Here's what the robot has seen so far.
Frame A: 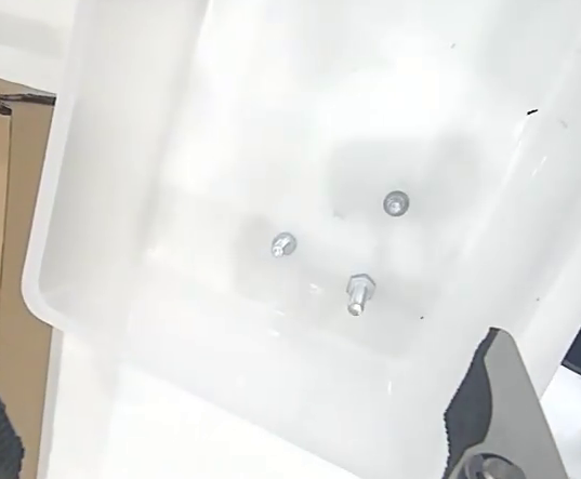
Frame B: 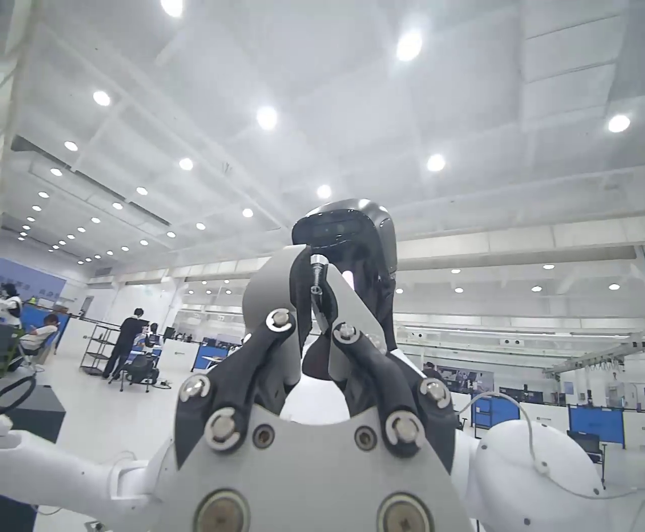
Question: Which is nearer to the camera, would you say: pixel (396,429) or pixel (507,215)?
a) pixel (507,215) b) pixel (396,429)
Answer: b)

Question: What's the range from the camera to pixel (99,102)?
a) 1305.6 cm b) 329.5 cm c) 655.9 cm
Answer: b)

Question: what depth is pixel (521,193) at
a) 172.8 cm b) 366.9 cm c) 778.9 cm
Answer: b)

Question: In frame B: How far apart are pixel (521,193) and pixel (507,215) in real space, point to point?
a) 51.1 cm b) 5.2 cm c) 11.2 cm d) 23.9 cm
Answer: a)

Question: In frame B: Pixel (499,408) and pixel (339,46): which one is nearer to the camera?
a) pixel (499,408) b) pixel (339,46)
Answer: b)

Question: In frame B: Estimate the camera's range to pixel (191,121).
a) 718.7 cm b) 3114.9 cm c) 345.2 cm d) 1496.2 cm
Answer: c)

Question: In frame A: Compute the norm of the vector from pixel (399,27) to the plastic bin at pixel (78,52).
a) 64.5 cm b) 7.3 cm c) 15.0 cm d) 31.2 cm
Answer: c)

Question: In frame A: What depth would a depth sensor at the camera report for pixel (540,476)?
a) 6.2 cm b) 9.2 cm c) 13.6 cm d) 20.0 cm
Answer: b)

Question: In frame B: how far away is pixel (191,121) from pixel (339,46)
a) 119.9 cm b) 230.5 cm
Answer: b)

